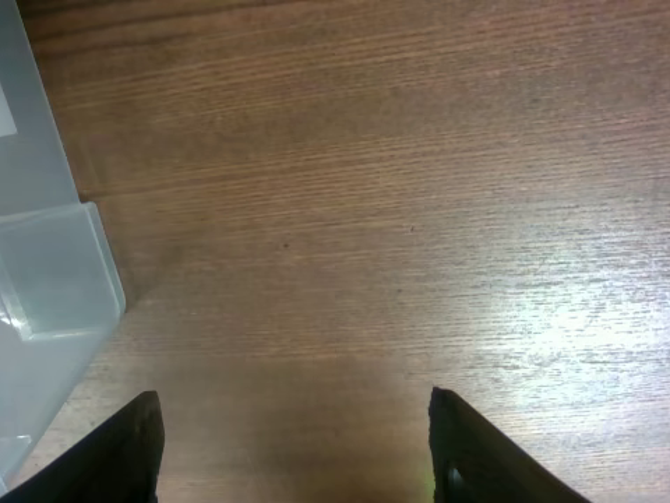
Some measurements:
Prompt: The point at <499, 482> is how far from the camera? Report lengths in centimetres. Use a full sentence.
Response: In this image, the depth of the point at <499, 482> is roughly 6.6 centimetres.

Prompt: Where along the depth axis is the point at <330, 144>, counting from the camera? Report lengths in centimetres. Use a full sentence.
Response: The distance from the camera to the point at <330, 144> is 22.0 centimetres.

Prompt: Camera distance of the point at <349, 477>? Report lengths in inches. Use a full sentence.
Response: Looking through the camera, the point at <349, 477> is about 11.4 inches away.

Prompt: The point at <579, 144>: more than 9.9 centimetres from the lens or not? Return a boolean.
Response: True

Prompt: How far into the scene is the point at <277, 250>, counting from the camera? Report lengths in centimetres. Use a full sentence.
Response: In this image, the depth of the point at <277, 250> is roughly 23.9 centimetres.

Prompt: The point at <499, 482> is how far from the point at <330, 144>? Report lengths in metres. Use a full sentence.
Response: A string stretched from the point at <330, 144> to the point at <499, 482> would measure 0.177 metres.

